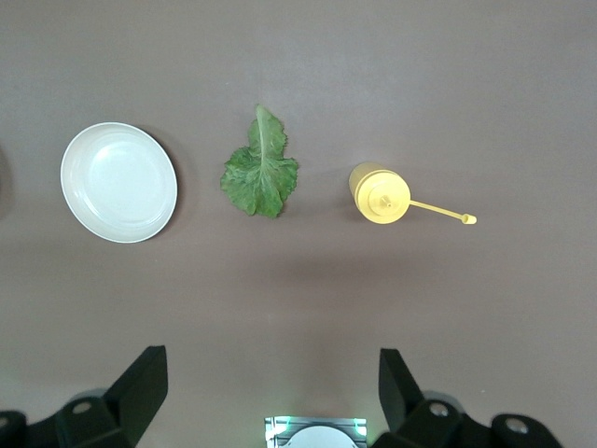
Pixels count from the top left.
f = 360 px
The plate at [117, 172] — how wide is it in reality? A rough figure will do. About 20 centimetres
Compute the depth of the crinkled green lettuce leaf at [257, 181] in camera coordinates. A rough figure will do. About 58 centimetres
